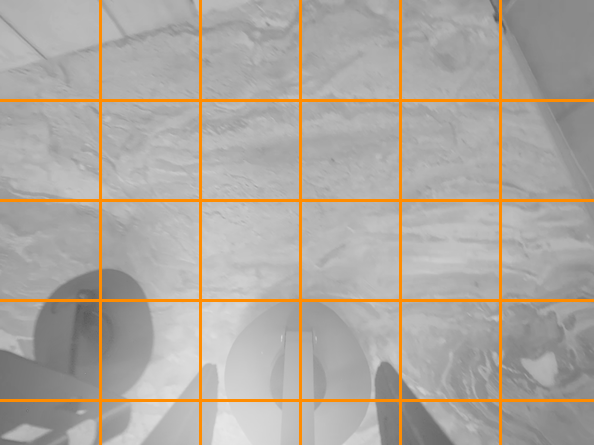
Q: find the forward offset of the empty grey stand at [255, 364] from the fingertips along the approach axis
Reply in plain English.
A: 4.6 centimeters along the approach axis.
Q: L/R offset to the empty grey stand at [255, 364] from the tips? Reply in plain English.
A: 2.3 centimeters to the left, roughly.
